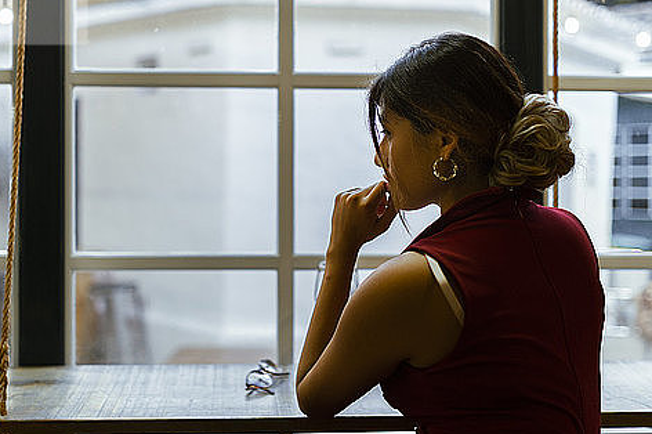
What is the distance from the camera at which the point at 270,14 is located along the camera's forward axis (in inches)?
85.0

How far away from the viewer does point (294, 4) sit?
2.15 metres

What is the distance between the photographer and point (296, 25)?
7.11 ft

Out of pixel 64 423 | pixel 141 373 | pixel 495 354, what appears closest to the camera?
pixel 495 354

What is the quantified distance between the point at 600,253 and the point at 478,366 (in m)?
1.09

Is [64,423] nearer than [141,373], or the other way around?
[64,423]

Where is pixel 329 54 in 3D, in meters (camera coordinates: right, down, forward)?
(0.01, -0.40, 2.17)

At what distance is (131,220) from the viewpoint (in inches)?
84.0

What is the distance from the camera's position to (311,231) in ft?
7.13

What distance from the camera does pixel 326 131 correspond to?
2.18m

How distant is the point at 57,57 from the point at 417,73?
3.46 feet

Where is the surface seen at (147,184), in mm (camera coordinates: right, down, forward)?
(-438, -79, 2140)

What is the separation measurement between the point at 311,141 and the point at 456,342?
1.01 metres

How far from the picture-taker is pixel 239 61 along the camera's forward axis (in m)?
2.15

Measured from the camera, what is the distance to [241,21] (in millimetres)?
2154

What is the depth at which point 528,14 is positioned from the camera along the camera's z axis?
7.01 feet

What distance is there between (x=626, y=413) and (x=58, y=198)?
1.32 metres

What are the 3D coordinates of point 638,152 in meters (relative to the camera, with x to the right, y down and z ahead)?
(0.78, -0.16, 2.23)

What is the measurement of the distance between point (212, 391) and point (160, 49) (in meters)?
0.86

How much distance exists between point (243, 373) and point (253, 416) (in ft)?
1.20

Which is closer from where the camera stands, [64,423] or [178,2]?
[64,423]

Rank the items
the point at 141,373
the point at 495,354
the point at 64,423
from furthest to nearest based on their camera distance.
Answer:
the point at 141,373 > the point at 64,423 > the point at 495,354
